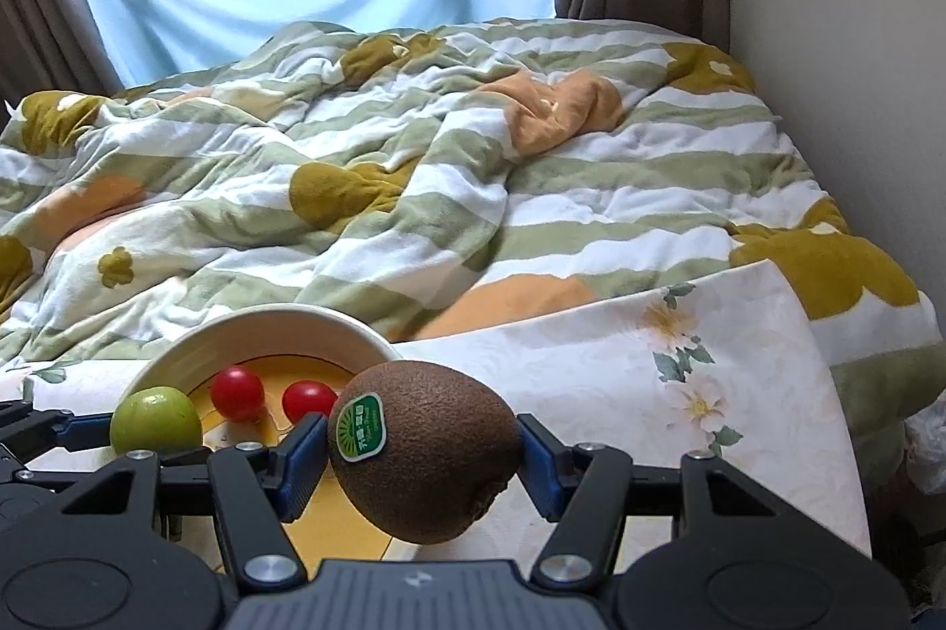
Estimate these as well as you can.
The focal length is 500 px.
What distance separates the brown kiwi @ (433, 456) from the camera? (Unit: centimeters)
I'd estimate 11.2 cm.

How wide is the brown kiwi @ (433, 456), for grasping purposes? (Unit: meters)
Something like 0.048 m.

